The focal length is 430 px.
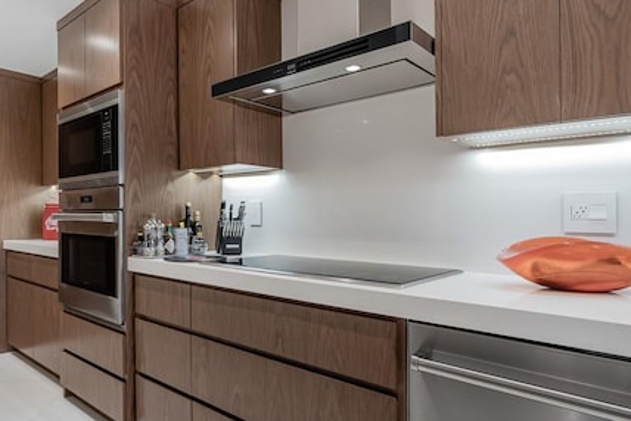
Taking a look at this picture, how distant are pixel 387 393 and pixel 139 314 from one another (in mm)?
1305

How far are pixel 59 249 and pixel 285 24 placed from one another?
1859 mm

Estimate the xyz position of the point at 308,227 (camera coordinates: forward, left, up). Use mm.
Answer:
(2150, 44, -85)

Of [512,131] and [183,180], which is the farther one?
[183,180]

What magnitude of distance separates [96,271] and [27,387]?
3.80ft

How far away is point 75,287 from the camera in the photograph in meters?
2.29

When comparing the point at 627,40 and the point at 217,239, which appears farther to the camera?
the point at 217,239

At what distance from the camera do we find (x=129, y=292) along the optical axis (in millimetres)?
2025

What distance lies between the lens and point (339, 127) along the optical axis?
2065mm

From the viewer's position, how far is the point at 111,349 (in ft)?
6.82

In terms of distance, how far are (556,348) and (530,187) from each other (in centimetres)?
72

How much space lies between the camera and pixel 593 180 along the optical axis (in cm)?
149

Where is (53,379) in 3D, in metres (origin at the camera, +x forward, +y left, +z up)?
(2.74, 1.80, -1.16)

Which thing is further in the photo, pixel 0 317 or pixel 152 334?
pixel 0 317

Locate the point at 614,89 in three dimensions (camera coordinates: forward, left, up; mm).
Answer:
(1211, -753, 311)

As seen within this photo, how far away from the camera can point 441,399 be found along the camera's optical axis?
3.82 ft

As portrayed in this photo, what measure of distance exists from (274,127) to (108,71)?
0.91 meters

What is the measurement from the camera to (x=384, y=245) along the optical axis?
1.91 meters

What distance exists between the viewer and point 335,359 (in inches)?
51.9

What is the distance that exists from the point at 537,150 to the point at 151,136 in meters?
1.71

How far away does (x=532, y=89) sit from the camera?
1.31m

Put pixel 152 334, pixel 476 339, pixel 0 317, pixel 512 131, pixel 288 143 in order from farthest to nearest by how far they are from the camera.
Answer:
pixel 0 317, pixel 288 143, pixel 152 334, pixel 512 131, pixel 476 339

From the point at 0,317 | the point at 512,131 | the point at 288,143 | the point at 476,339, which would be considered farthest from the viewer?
the point at 0,317
